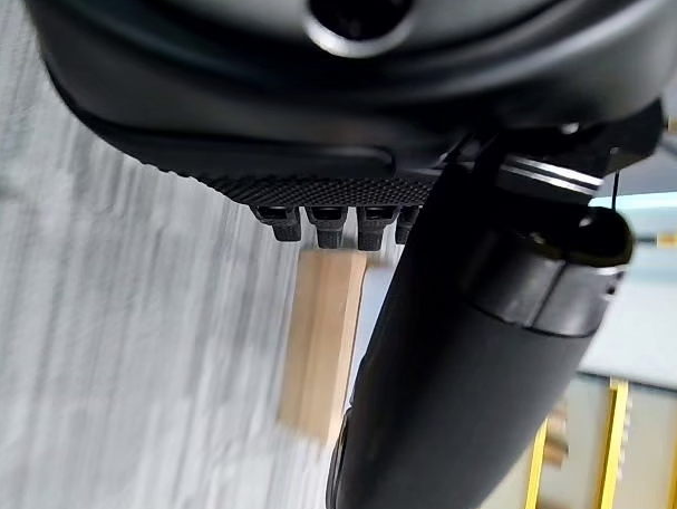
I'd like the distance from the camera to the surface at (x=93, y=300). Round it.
Roughly 59 cm.

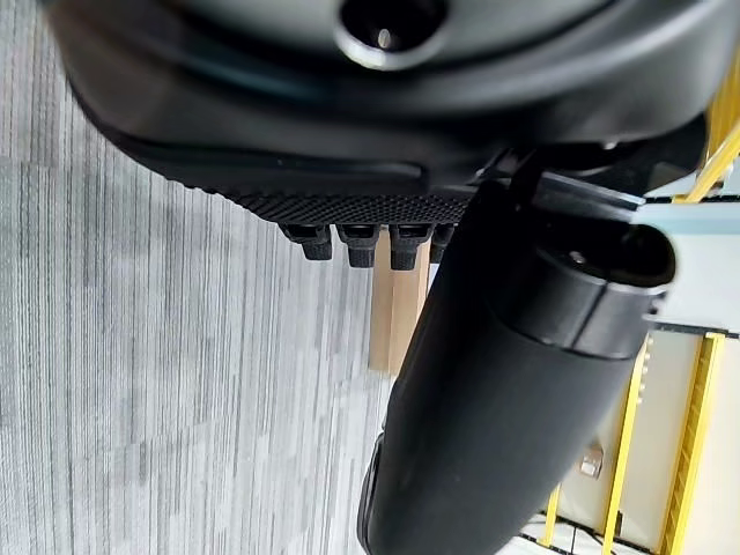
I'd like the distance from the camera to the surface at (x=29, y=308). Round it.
Roughly 56 cm.

